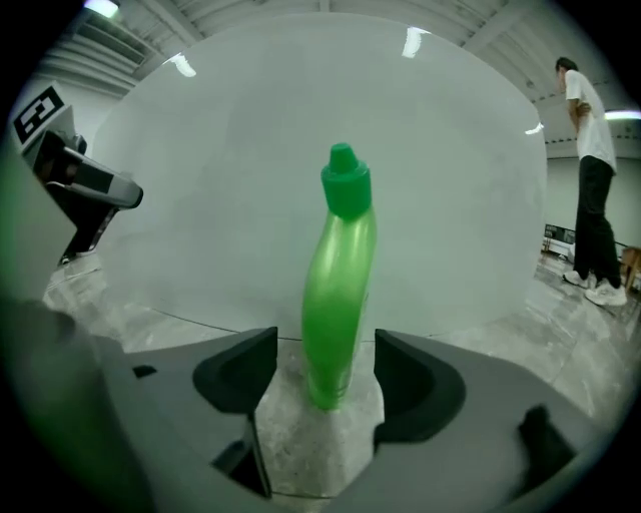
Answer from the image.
### the camera and point (201,134) more than 10 inches apart?
[A] No
[B] Yes
[B]

### How far does the camera sit from point (258,123)?
[A] 17.7 inches
[B] 25.7 inches
[A]

### What is the depth value of point (251,124)?
[A] 8.5 inches
[B] 4.0 inches
[C] 17.7 inches
[D] 1.9 inches
[C]

